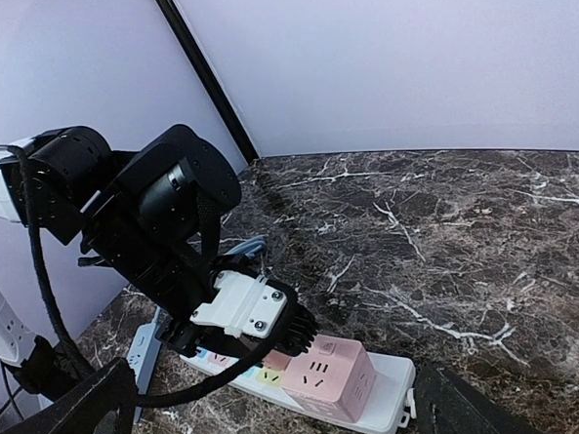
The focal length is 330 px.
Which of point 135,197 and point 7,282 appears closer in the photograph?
point 135,197

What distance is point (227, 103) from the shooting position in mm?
912

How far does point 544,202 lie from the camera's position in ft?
1.259

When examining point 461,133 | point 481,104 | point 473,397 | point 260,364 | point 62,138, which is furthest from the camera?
point 461,133

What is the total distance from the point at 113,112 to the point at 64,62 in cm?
17.5

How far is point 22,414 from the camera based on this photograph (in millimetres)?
451

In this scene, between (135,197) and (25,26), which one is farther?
(25,26)

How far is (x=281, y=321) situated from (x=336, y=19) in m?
0.576

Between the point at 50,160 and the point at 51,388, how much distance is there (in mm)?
454

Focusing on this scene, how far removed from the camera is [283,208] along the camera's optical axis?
67.0 cm

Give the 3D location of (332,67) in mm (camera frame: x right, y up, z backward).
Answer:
(92, 311, -649)

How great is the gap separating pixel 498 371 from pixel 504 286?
0.351 ft

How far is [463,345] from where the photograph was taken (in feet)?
0.987

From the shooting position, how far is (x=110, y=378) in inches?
3.03

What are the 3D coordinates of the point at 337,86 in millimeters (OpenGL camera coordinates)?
(104, 278, -673)

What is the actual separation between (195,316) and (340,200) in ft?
1.350

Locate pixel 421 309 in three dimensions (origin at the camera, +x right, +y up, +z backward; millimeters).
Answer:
(154, -108, -360)

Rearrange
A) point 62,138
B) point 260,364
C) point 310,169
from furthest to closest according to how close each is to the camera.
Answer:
point 310,169 > point 260,364 > point 62,138

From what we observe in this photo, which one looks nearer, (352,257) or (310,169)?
(352,257)

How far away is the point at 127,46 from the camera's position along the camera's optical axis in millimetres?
692

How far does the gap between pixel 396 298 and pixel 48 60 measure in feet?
2.692

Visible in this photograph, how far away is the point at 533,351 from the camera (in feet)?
0.834

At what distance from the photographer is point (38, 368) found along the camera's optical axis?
0.387 metres
